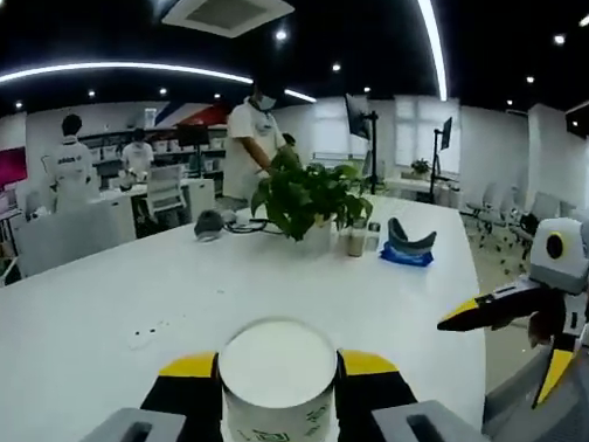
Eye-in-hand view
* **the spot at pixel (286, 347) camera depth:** 0.1 m
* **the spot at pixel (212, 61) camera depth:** 3.5 m
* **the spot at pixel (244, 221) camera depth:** 1.1 m
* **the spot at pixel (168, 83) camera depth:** 4.2 m
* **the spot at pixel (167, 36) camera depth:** 2.4 m
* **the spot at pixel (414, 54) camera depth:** 3.2 m
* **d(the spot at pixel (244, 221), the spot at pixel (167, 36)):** 3.2 m
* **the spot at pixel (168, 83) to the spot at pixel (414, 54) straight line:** 4.8 m
